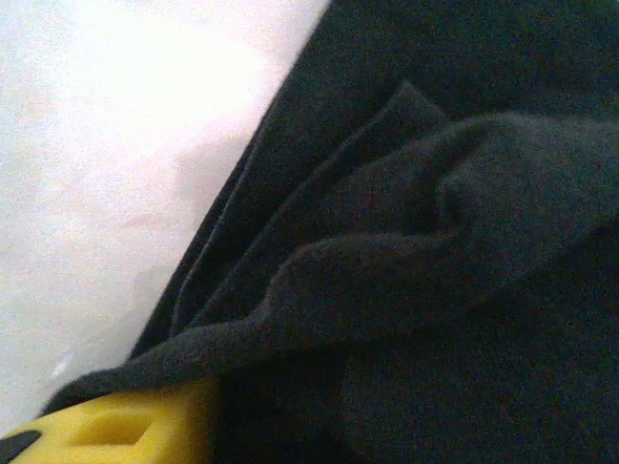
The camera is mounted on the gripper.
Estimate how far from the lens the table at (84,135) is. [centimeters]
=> Roughly 9.3 centimeters.
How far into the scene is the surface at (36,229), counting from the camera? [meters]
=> I'd say 0.094 meters.
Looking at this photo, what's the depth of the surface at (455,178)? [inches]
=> About 3.1 inches from the camera.
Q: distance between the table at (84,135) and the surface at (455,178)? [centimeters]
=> 8.1 centimeters or so.
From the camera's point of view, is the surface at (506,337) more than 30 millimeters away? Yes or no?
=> Yes
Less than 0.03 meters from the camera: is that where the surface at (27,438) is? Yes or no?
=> No
